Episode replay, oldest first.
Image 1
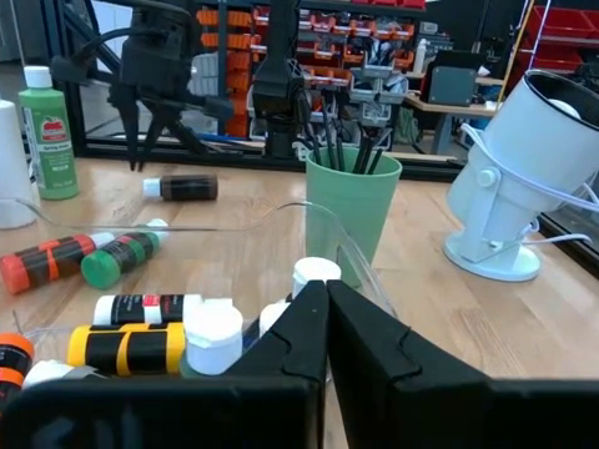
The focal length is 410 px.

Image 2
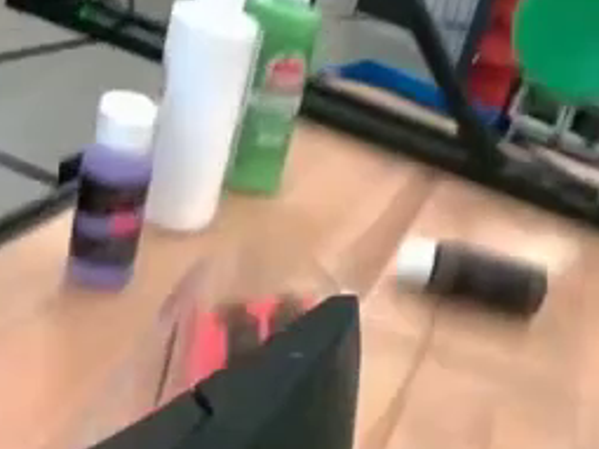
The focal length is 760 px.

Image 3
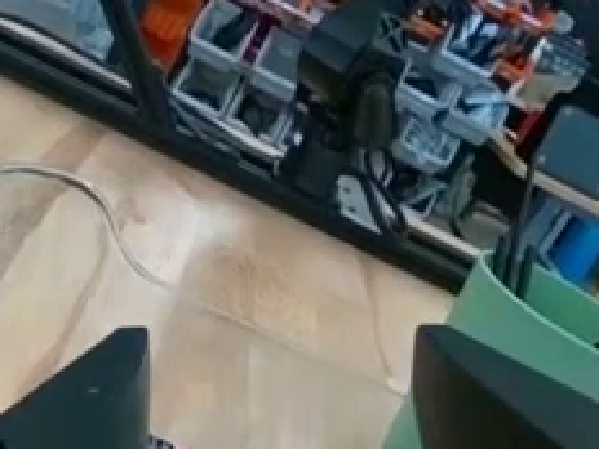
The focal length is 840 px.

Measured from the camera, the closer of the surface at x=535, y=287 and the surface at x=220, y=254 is the surface at x=535, y=287.
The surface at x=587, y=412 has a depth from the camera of 8 cm.
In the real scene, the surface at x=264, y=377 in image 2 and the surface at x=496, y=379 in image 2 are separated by 37 cm, point to point.
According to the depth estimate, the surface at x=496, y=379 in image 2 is 42 cm from the camera.
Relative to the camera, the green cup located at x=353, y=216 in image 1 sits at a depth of 35 cm.
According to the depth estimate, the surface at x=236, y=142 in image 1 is 75 cm from the camera.
